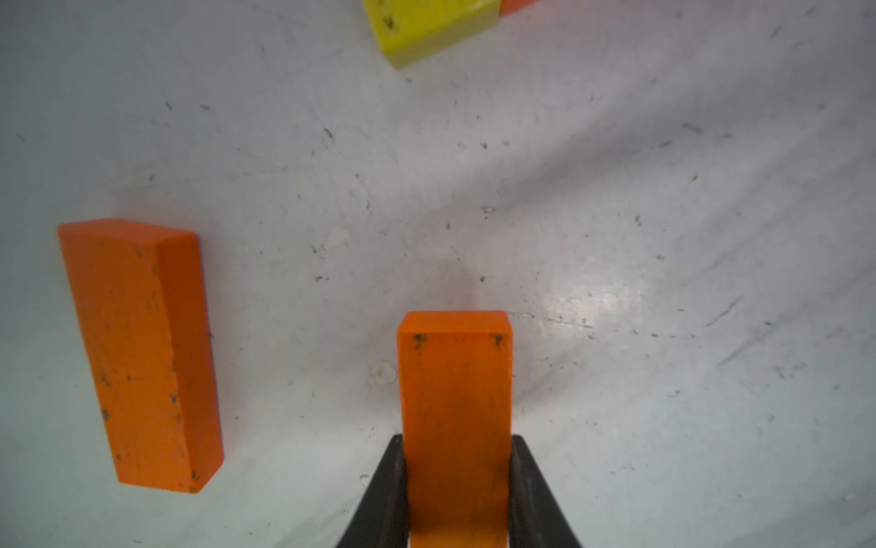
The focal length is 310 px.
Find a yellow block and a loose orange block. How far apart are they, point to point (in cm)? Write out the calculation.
Yellow block: at (425, 23), depth ≈ 6.6 cm
Loose orange block: at (143, 350), depth ≈ 9.4 cm
Difference in the image plane ≈ 11.5 cm
Depth difference = 9.4 − 6.6 = 2.8 cm
Distance = √(difference in the image plane² + depth difference²) = √(11.5² + 2.8²) = 11.8 cm
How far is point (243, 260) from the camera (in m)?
0.097
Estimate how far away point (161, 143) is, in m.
0.088
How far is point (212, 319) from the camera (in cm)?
10.4
